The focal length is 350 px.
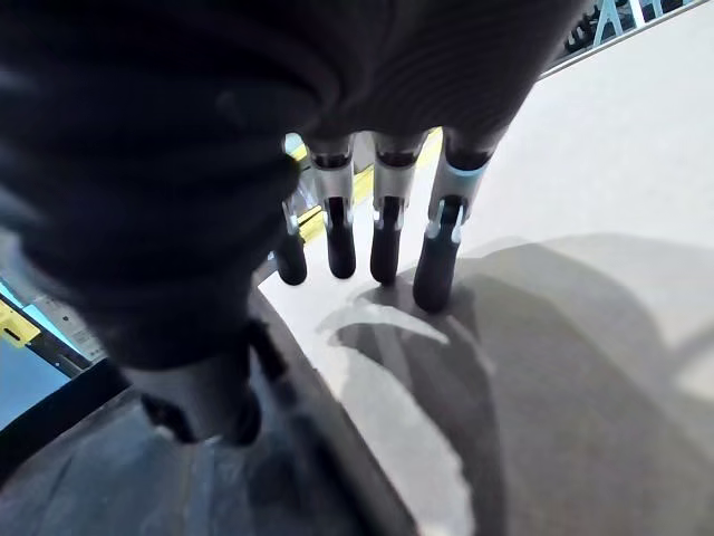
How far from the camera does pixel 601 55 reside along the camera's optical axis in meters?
0.23

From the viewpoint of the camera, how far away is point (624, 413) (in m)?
0.07

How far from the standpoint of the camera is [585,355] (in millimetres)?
84

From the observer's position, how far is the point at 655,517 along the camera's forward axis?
0.06m

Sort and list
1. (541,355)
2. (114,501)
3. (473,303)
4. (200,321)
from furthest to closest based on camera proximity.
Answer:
(114,501), (473,303), (541,355), (200,321)

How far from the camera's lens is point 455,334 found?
0.11 meters

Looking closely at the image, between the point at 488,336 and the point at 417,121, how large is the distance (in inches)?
2.52

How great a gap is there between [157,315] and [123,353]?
1.3 cm

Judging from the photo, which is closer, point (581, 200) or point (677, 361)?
point (677, 361)

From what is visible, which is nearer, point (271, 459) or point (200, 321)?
point (200, 321)

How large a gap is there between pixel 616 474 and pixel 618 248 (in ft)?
0.22

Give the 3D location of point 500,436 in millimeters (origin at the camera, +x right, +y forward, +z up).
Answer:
(36, 80, -34)

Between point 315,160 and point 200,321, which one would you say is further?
point 315,160

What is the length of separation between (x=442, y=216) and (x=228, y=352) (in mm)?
71

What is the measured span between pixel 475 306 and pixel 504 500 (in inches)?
2.35

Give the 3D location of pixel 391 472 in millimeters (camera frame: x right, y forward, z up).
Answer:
(12, 81, -43)

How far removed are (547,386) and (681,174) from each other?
8.7 cm

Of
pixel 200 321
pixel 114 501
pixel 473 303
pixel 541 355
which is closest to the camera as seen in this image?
pixel 200 321

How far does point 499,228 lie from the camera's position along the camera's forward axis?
0.15m

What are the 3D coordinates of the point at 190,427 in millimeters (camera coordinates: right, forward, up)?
(-35, 83, -33)

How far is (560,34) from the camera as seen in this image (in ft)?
0.21

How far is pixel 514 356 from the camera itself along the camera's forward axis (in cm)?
9.4

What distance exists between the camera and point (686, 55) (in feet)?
0.53
